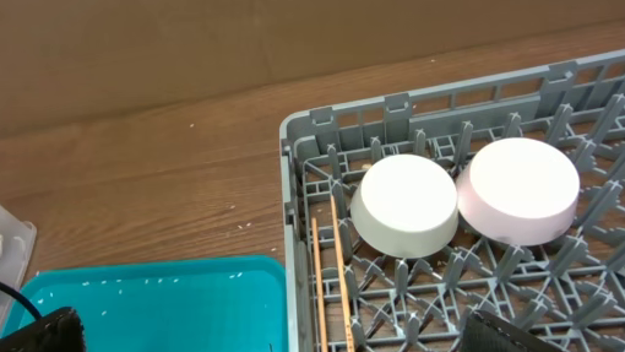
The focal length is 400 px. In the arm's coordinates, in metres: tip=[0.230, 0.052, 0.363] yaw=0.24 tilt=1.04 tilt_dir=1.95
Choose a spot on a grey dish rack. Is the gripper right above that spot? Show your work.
Grey dish rack: at (577, 286)
Where the gripper would land: below the image
Gap right in the image: about 0.231 m
Gap up in the image: about 0.115 m
Image right, in the arm's axes = (cos(yaw), sin(yaw)) = (cos(0.24), sin(0.24)) = (0.971, 0.238)
Image up, in the arm's axes = (-sin(yaw), cos(yaw)) = (-0.238, 0.971)
Move = gap right * image right + gap up * image up = 0.231 * (0.971, 0.238) + 0.115 * (-0.238, 0.971) = (0.197, 0.167) m
Goal = tip + move = (0.230, 0.052) + (0.197, 0.167) = (0.427, 0.219) m
Distance to move = sqrt(0.197^2 + 0.167^2) = 0.258 m
Lined up (within 0.02 m)? 0.258 >= 0.02, so no
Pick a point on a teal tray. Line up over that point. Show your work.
Teal tray: at (183, 319)
Where the gripper would land: below the image
Gap right in the image: about -0.208 m
Gap up in the image: about 0.116 m
Image right, in the arm's axes = (cos(yaw), sin(yaw)) = (cos(0.24), sin(0.24)) = (0.971, 0.238)
Image up, in the arm's axes = (-sin(yaw), cos(yaw)) = (-0.238, 0.971)
Move = gap right * image right + gap up * image up = -0.208 * (0.971, 0.238) + 0.116 * (-0.238, 0.971) = (-0.230, 0.063) m
Goal = tip + move = (0.230, 0.052) + (-0.230, 0.063) = (0.000, 0.115) m
Distance to move = sqrt((-0.230)^2 + 0.063^2) = 0.238 m
Lined up already (within 0.02 m)? 0.238 >= 0.02, so no
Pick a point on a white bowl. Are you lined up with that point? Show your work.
White bowl: at (403, 204)
Where the gripper would land: below the image
Gap right in the image: about 0.071 m
Gap up in the image: about 0.191 m
Image right, in the arm's axes = (cos(yaw), sin(yaw)) = (cos(0.24), sin(0.24)) = (0.971, 0.238)
Image up, in the arm's axes = (-sin(yaw), cos(yaw)) = (-0.238, 0.971)
Move = gap right * image right + gap up * image up = 0.071 * (0.971, 0.238) + 0.191 * (-0.238, 0.971) = (0.023, 0.202) m
Goal = tip + move = (0.230, 0.052) + (0.023, 0.202) = (0.253, 0.254) m
Distance to move = sqrt(0.023^2 + 0.202^2) = 0.203 m
Lined up (within 0.02 m)? 0.203 >= 0.02, so no
